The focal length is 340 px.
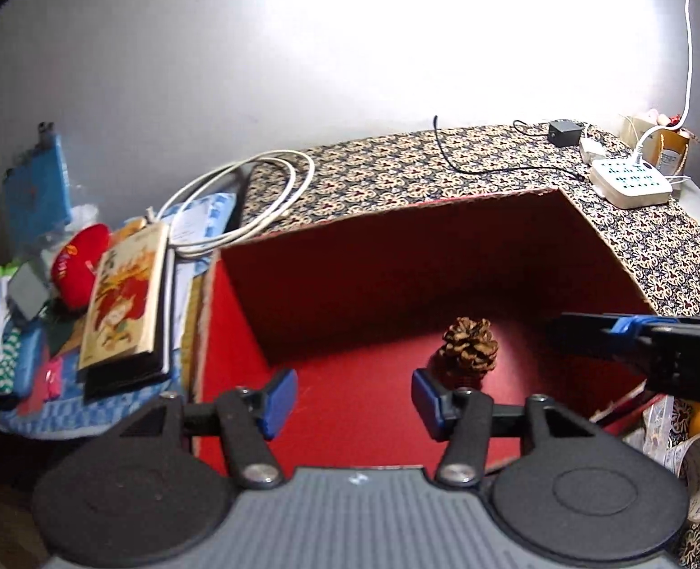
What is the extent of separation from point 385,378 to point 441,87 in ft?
1.662

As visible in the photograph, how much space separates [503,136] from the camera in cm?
53.1

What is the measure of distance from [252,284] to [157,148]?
466mm

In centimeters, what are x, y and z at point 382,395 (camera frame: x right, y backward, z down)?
(2.7, -27.4, 9.4)

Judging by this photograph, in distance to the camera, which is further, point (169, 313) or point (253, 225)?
point (253, 225)

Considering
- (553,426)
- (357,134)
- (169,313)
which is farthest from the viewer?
(357,134)

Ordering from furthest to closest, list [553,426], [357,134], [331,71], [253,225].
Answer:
[357,134]
[331,71]
[253,225]
[553,426]

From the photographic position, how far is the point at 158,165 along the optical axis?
0.545 meters

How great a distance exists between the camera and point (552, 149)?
49.4 cm

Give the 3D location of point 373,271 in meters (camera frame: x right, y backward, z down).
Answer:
(0.019, -0.271, -0.010)

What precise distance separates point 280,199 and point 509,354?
0.341m

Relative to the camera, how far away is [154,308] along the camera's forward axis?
350mm

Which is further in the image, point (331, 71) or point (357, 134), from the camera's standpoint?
point (357, 134)

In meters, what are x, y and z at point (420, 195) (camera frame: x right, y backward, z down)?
(0.095, -0.442, -0.123)

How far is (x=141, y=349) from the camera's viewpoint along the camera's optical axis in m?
0.318

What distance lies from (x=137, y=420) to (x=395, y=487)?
2.67 inches

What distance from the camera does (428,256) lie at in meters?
0.269

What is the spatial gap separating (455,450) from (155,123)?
25.66 inches

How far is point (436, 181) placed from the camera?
18.10 inches

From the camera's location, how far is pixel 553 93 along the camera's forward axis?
0.507 meters

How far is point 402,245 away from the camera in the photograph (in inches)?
10.12

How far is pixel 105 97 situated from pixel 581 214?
710mm

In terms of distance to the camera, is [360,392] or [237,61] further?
[237,61]
